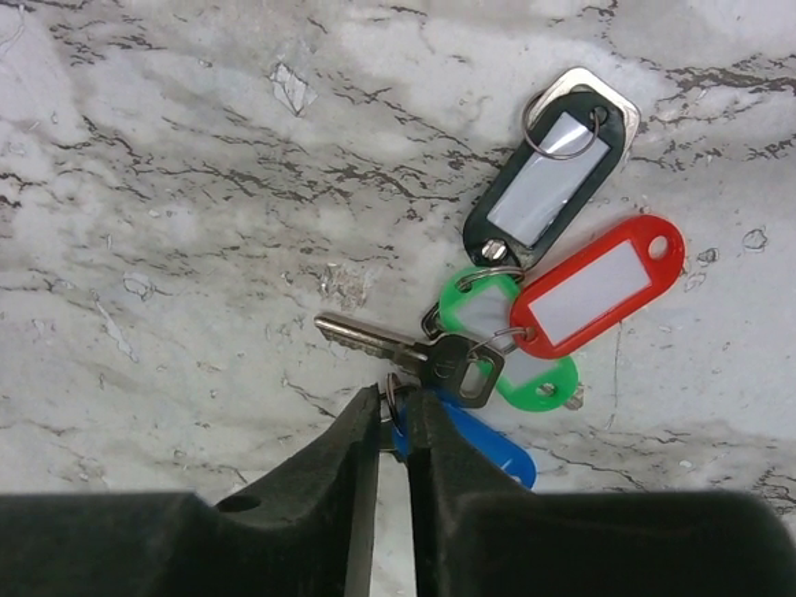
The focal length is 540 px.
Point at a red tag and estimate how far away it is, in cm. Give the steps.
Position in the image: (630, 266)
Edges: (515, 341), (680, 232)
Size in the image = √((680 - 515)² + (341 - 232)²) = 198 px
Actual size ≈ 4.9 cm
Distance = focal length × actual size / size in the image = 540 × 4.9 / 198 = 13.4 cm
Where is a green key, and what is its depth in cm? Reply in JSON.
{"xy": [533, 384], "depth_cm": 15.2}
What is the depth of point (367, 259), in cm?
14.3
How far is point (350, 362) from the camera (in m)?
0.155
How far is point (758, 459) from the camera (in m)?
0.161
